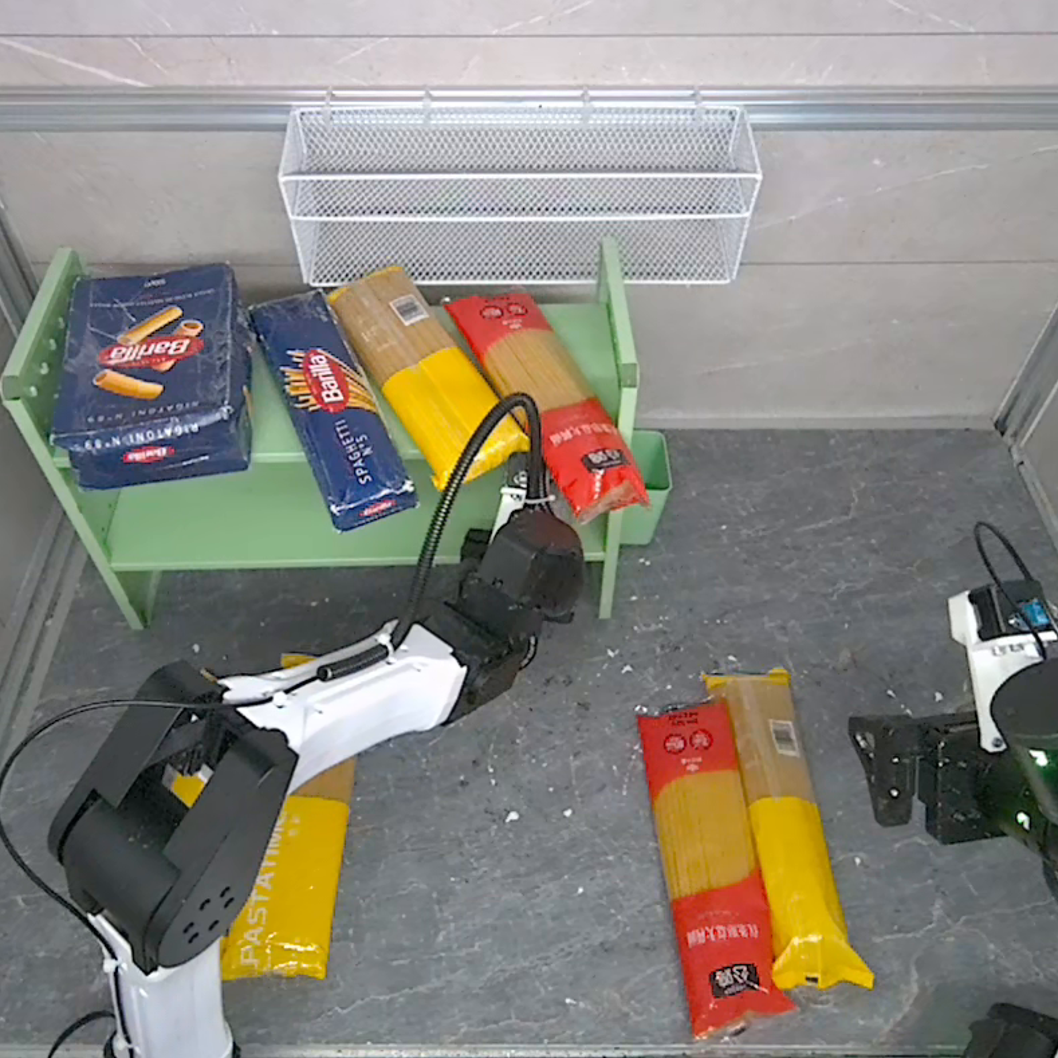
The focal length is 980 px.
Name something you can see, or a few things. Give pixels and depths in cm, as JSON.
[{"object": "white wire mesh basket", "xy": [358, 212], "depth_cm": 95.2}]
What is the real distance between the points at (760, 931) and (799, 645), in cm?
31.5
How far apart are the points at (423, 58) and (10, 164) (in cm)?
44.1
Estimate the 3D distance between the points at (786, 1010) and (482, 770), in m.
0.330
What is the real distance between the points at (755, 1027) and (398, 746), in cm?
39.5
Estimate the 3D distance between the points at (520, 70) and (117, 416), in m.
0.488
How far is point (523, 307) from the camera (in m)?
0.921
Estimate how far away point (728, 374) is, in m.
1.204
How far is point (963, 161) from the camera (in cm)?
99.3
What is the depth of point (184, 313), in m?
0.850
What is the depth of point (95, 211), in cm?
102.7
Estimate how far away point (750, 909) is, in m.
0.832
